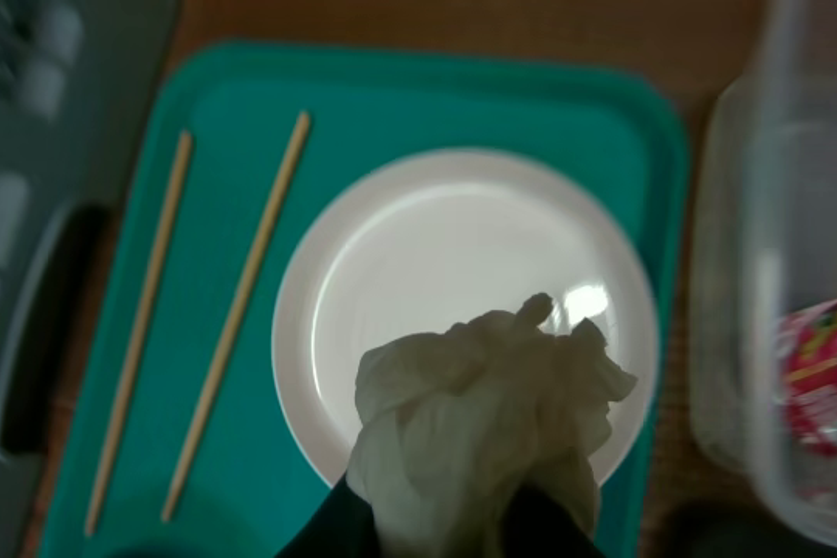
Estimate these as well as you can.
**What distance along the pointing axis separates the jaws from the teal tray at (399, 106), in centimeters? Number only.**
23.3

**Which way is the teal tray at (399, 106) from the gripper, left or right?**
left

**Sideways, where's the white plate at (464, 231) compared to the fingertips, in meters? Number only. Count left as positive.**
-0.012

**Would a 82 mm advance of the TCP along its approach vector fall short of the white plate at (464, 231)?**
Yes.

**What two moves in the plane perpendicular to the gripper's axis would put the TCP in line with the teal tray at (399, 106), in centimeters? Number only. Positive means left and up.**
2.5, 4.0

